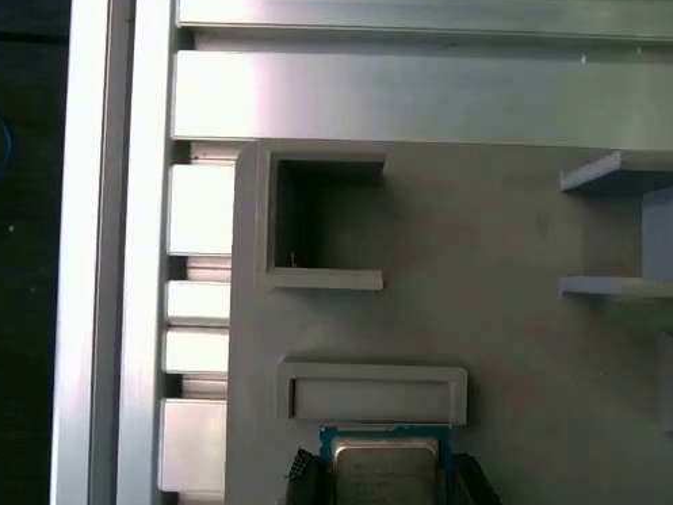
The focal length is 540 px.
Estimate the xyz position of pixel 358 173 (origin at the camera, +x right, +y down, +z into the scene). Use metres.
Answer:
(0.006, -0.023, 0.158)

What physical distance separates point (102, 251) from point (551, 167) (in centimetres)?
15.5

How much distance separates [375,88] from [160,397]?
129mm

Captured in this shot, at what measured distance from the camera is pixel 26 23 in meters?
1.074

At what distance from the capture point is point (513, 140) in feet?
0.594

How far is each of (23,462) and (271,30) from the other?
44.30 inches

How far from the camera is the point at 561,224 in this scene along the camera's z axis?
0.174 meters

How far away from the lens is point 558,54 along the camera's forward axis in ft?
0.607

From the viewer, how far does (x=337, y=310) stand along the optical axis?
17.5cm

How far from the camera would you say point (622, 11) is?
7.21 inches

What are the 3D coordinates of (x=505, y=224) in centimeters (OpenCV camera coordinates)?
(5.6, -0.9, 17.5)

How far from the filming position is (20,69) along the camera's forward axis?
1069 mm

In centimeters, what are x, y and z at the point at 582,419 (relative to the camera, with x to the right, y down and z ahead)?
(8.1, 5.5, 17.2)

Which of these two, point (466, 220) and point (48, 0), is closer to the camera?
point (466, 220)

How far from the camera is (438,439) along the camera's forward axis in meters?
0.142

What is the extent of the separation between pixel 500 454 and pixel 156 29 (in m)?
0.185

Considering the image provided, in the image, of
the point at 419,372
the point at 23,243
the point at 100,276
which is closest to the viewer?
the point at 419,372

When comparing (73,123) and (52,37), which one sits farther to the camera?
(52,37)

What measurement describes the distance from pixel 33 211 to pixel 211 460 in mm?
1040

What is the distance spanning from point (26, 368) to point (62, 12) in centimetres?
70.5

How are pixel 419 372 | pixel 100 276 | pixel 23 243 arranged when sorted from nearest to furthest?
pixel 419 372 < pixel 100 276 < pixel 23 243

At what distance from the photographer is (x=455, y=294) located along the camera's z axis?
174 millimetres

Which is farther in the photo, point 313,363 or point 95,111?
point 95,111
